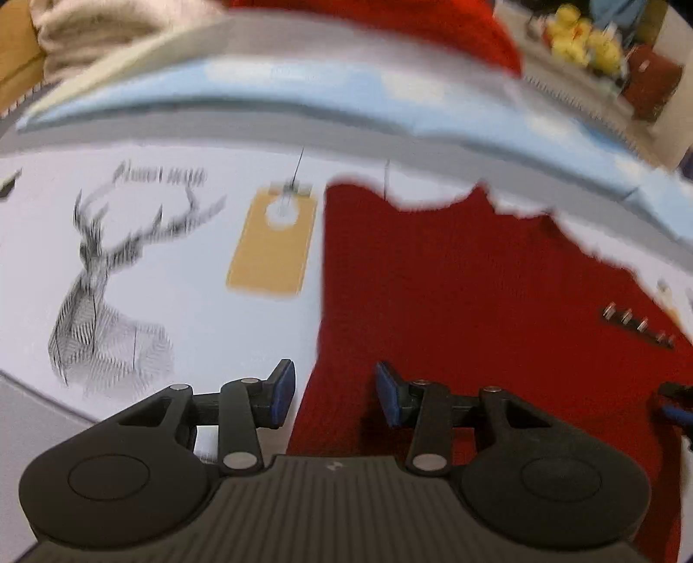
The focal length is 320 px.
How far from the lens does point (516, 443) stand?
0.061 m

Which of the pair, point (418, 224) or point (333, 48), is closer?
point (418, 224)

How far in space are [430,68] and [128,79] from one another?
526mm

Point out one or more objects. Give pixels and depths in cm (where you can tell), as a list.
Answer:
- light blue band (302,87)
- pale printed sheet (182,269): 23.6 cm
- red knit sweater (476,295): 23.9 cm

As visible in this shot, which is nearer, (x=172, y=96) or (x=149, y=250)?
(x=149, y=250)

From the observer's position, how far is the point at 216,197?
0.283 meters

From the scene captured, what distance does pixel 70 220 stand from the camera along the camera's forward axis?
9.67 inches

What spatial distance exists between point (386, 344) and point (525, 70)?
113.2 centimetres

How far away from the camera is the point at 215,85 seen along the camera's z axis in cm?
38.4

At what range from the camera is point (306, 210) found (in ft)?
0.941

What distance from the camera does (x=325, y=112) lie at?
394mm

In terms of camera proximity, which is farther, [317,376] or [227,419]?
[317,376]

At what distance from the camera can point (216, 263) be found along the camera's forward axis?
24.4cm

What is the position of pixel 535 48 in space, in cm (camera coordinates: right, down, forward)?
(66.8, -82.2, 71.0)

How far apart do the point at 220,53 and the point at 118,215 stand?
13.76 inches

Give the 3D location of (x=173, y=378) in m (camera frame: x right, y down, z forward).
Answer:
(-0.110, 0.059, 0.189)

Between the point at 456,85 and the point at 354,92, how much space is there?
0.213 metres

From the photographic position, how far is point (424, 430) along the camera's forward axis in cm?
7.4
